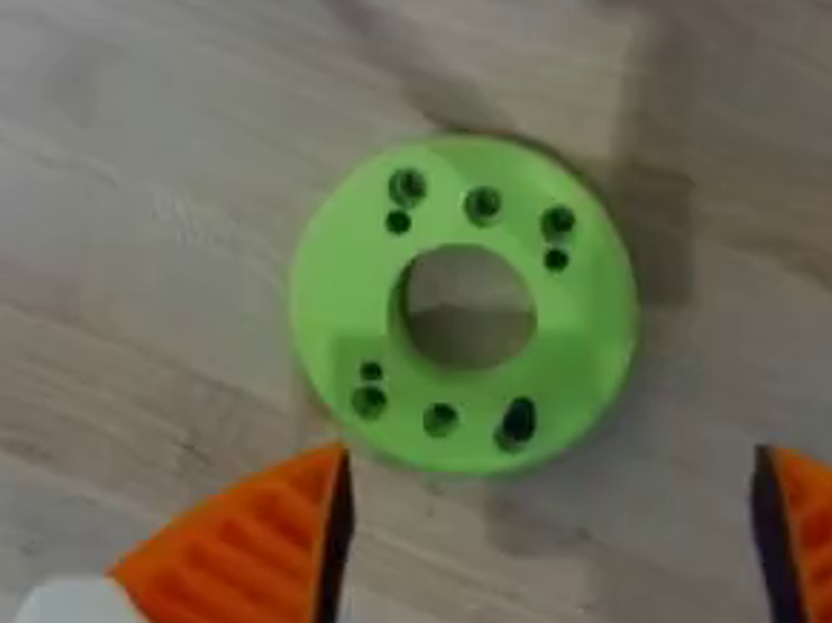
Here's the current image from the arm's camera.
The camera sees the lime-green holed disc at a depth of 25.3 cm.
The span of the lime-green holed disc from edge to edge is 8.7 cm.
